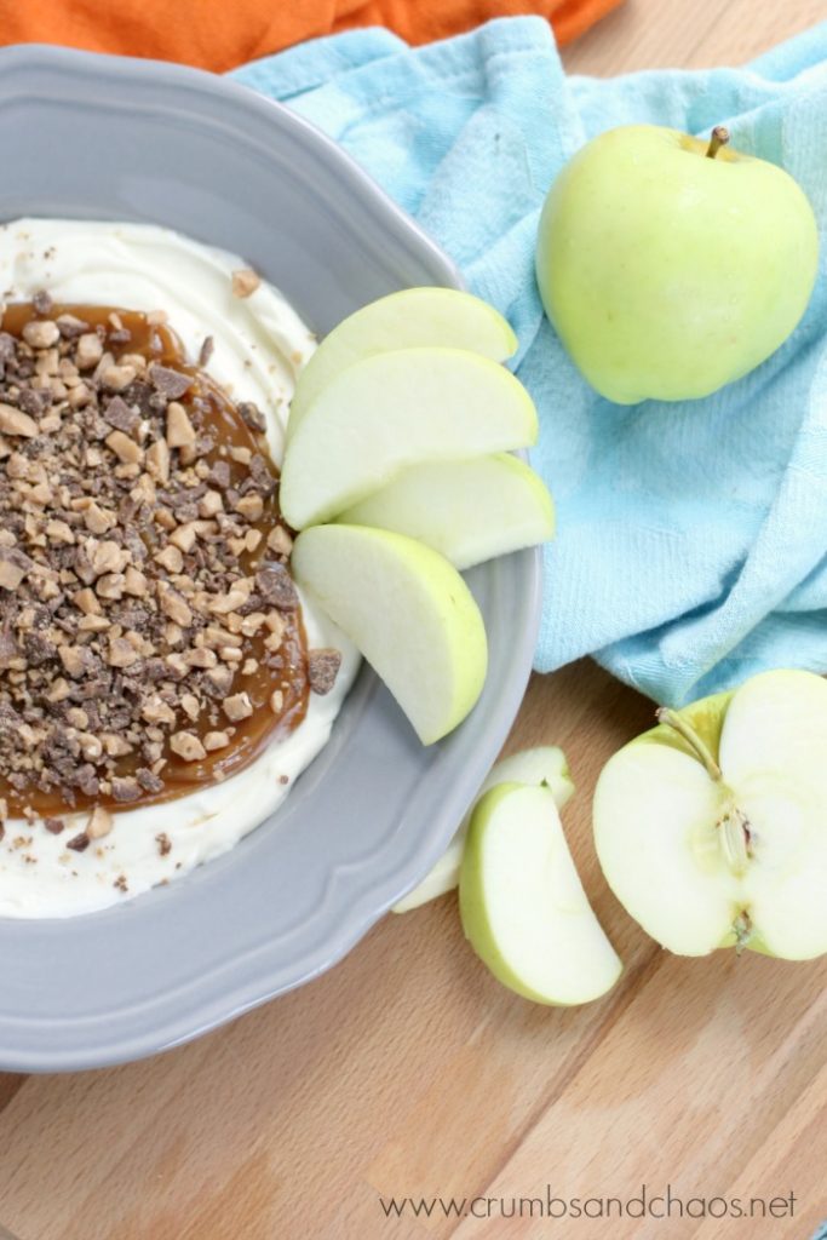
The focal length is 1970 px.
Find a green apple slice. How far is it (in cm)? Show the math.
Pixel: (398, 425)
Edges: (281, 475), (515, 378)
Size in pixels = sqrt((515 - 281)^2 + (475 - 378)^2) = 253 px
Physical size: about 6.3 cm
Distance from the camera = focal length * physical size / size in pixels = 1970 * 6.3 / 253 = 49.1 cm
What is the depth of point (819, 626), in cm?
54.8
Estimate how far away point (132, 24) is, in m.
0.549
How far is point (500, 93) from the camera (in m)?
0.540
